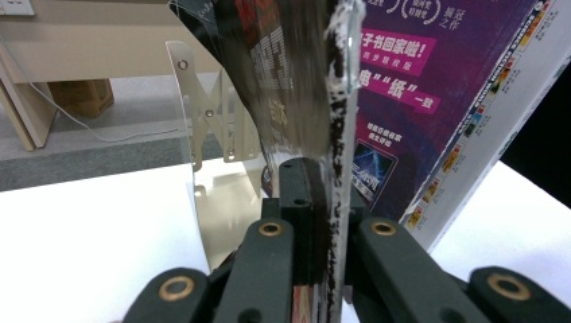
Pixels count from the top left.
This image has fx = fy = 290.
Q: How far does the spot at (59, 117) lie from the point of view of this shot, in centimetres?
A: 162.6 cm.
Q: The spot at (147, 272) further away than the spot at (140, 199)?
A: No.
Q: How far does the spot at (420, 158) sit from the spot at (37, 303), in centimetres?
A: 31.9 cm.
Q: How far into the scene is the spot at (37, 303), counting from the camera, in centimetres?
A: 23.8 cm.
